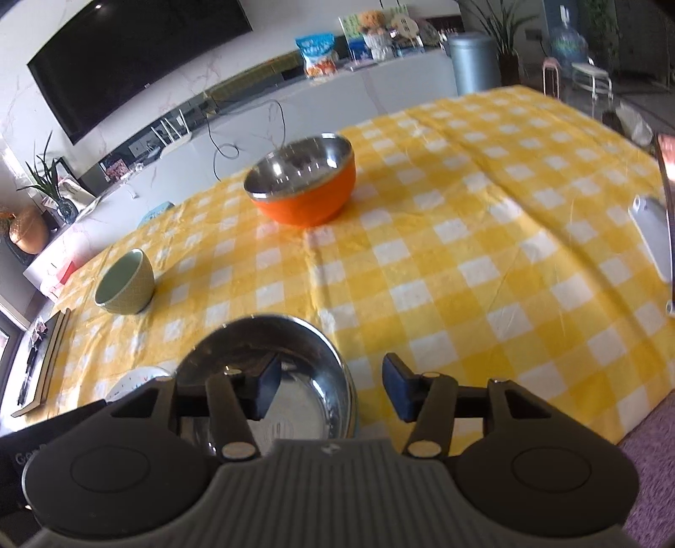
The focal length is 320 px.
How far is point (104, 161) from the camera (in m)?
1.50
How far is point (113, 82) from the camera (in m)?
1.11
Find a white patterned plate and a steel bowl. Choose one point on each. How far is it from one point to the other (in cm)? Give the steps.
White patterned plate: pixel (130, 379), depth ≈ 26.8 cm
Steel bowl: pixel (315, 193), depth ≈ 29.8 cm
Difference across the image ≈ 26.9 cm
Depth difference = 29.8 − 26.8 = 3.0 cm
Straight-line distance = √(difference across the image² + depth difference²) = √(26.9² + 3.0²) = 27.1 cm
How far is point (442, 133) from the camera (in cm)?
42.0
